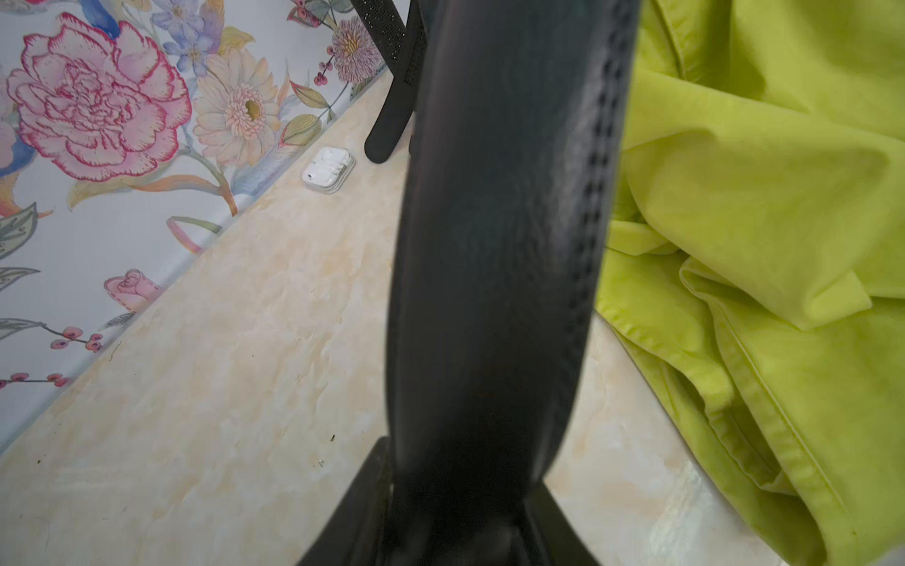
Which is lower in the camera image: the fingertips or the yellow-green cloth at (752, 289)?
the fingertips
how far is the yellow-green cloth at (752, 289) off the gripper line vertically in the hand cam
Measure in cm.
0.5 up
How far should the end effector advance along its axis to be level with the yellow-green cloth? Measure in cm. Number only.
8.6
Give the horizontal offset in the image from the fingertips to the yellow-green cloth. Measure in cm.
16.4 to the right
